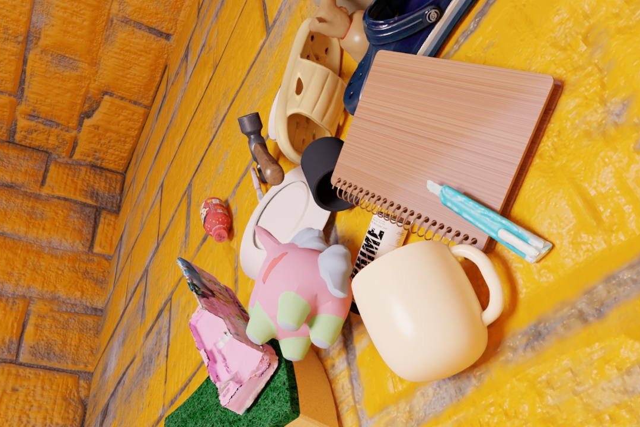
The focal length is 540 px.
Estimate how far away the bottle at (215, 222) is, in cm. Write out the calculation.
Opposite edges: (210, 197), (221, 242)
Actual size across the line of sight ≈ 10.1 cm
Size in the image = √((221 − 210)² + (242 − 197)²) = 46 px
Distance = focal length × actual size / size in the image = 540 × 10.1 / 46 = 118.6 cm
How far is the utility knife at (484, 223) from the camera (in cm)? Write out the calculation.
Opposite edges: (427, 188), (545, 254)
Actual size across the line of sight ≈ 11.6 cm
Size in the image = √((545 − 427)² + (254 − 188)²) = 135 px
Distance = focal length × actual size / size in the image = 540 × 11.6 / 135 = 46.4 cm
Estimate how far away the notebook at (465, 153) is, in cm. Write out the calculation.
Opposite edges: (477, 64), (416, 234)
Actual size across the line of sight ≈ 18.1 cm
Size in the image = √((477 − 416)² + (234 − 64)²) = 181 px
Distance = focal length × actual size / size in the image = 540 × 18.1 / 181 = 54.0 cm
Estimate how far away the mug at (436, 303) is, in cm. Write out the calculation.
Opposite edges: (353, 295), (504, 295)
Actual size across the line of sight ≈ 12.8 cm
Size in the image = 504 − 353 = 151 px
Distance = focal length × actual size / size in the image = 540 × 12.8 / 151 = 45.8 cm
